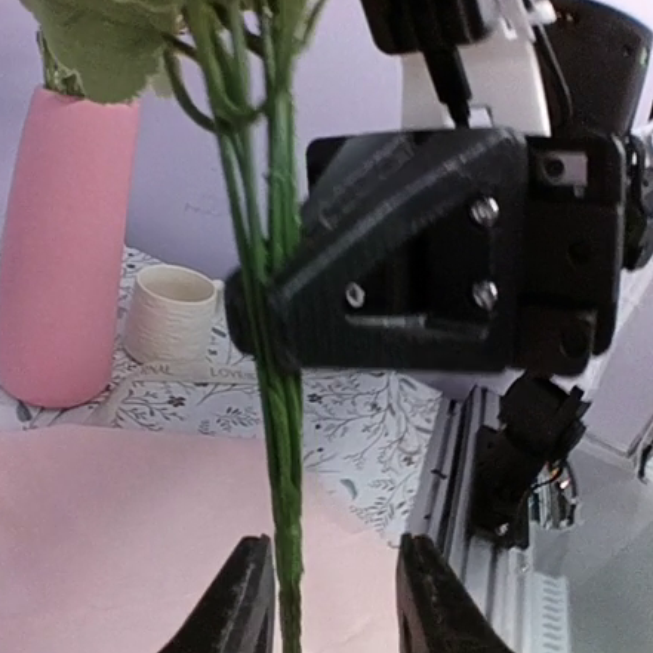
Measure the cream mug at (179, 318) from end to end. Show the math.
True size: about 9.1 cm
Edge pixels: (129, 306), (211, 326)
Size in the image = sqrt((211 - 129)^2 + (326 - 306)^2) = 84 px
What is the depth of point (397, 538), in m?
0.416
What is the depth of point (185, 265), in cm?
83.0
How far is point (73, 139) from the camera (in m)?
0.314
